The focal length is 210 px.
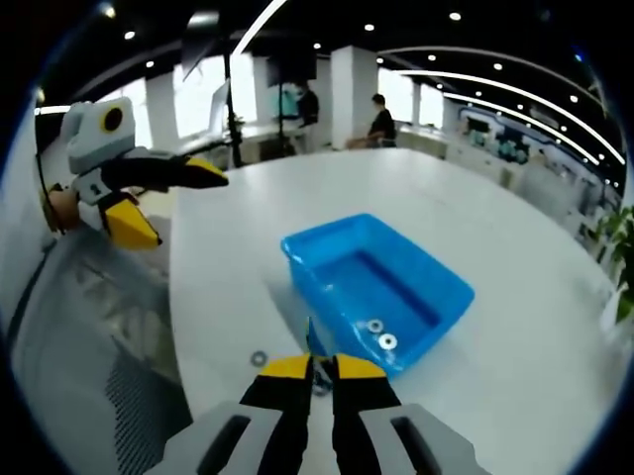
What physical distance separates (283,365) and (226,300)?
0.523 ft

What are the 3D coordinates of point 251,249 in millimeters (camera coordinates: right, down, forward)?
(-99, -4, 292)

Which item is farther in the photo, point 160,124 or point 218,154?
point 160,124

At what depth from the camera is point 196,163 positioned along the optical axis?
167 millimetres

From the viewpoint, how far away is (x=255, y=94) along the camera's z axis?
2930 mm

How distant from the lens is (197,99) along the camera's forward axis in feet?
8.160

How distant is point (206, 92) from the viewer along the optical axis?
2.484 m

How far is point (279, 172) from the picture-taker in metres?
0.584

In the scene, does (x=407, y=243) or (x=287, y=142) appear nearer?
(x=407, y=243)

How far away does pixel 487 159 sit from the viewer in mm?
1594

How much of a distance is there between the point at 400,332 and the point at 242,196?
1.392 ft

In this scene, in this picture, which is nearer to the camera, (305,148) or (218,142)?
(218,142)

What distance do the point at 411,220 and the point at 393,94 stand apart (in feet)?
16.904

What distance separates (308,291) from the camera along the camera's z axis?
20.0cm

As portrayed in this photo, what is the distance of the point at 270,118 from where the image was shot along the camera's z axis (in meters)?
3.333

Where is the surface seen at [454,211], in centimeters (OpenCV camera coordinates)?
(30.6, -9.4, 40.1)

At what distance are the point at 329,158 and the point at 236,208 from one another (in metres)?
0.456

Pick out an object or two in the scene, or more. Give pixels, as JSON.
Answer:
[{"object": "container", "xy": [328, 287]}]
